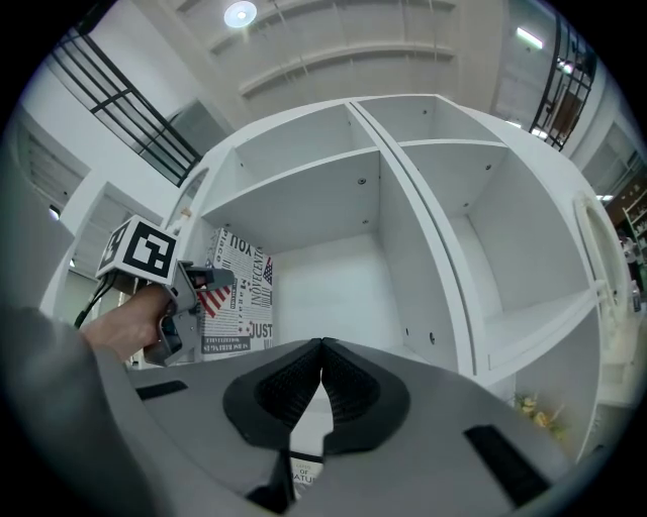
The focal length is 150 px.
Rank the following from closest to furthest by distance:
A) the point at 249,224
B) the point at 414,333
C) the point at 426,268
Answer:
1. the point at 426,268
2. the point at 414,333
3. the point at 249,224

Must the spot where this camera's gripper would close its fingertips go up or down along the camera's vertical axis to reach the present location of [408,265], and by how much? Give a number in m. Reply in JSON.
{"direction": "up", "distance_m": 0.046}

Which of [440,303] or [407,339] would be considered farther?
[407,339]

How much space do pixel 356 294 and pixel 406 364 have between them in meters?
0.310

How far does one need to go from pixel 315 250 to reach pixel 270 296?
184mm

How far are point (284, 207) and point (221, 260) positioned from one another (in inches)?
6.43

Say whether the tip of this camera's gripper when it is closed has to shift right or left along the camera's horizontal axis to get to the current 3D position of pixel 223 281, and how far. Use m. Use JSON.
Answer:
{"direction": "left", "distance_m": 0.161}

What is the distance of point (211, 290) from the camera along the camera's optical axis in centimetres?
20.0

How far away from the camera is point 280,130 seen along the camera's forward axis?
39.7 cm

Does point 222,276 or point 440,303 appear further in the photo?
point 222,276

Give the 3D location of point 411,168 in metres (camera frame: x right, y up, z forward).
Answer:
(0.119, 0.127, 0.174)

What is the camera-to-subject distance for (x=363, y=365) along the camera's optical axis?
0.227 ft

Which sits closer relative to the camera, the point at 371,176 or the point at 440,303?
the point at 440,303

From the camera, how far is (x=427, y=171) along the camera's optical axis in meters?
0.234

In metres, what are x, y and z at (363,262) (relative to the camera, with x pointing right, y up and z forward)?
(0.103, -0.004, 0.399)

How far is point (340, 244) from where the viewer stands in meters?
0.436

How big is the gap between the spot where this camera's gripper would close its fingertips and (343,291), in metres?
0.286

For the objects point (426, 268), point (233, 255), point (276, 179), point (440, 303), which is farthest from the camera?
point (233, 255)

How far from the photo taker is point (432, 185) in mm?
265

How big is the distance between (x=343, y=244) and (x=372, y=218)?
113 millimetres

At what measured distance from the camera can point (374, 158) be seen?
217 mm

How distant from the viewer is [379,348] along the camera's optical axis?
12.21 inches

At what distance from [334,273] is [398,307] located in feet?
0.605

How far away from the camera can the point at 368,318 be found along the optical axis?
1.128ft

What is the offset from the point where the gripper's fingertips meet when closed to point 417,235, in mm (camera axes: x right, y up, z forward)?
(114, 82, 54)

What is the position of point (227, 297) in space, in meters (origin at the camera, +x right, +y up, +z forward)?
(-0.176, -0.067, 0.246)

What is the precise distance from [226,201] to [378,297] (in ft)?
1.320
